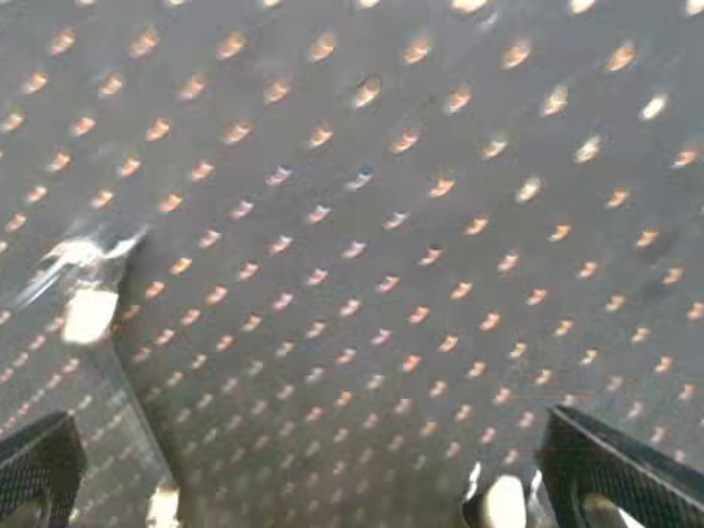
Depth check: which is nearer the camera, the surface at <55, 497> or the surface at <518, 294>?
surface at <55, 497>

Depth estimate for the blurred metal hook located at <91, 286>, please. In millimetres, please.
173

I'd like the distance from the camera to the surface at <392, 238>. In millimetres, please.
164

